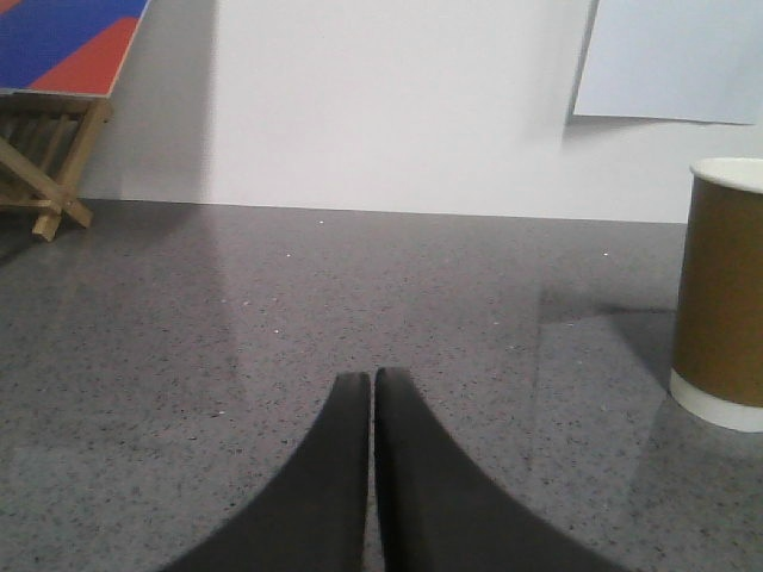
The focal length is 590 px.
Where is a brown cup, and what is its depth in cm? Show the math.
Position in the image: (717, 381)
Edge pixels: (717, 159), (717, 423)
Apparent span = 423 - 159 = 264 px
Physical span ≈ 13.9 cm
Distance from the camera = focal length * physical span / apparent span = 590 * 13.9 / 264 = 31.1 cm
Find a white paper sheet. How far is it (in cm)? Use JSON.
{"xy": [665, 58], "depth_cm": 59.2}
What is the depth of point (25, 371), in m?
0.314
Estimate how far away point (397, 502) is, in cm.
7.6
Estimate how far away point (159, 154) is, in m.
0.657
